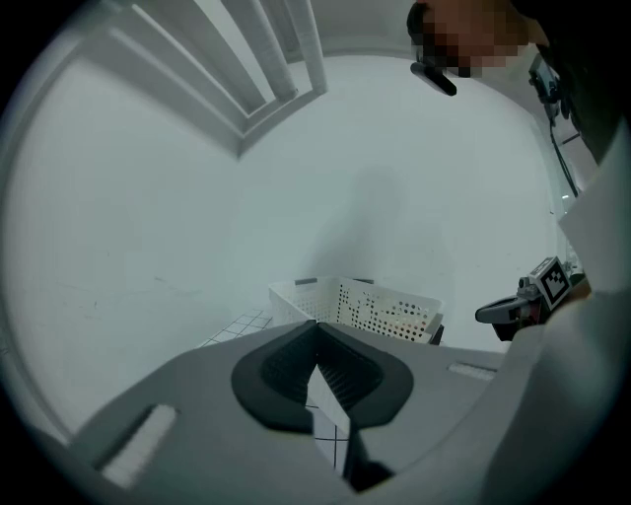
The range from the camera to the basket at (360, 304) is 16.9 inches.
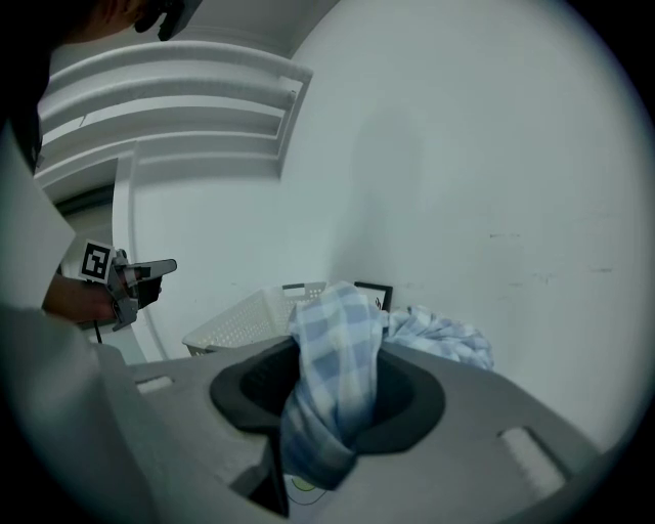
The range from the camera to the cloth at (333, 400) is 3.0 inches.
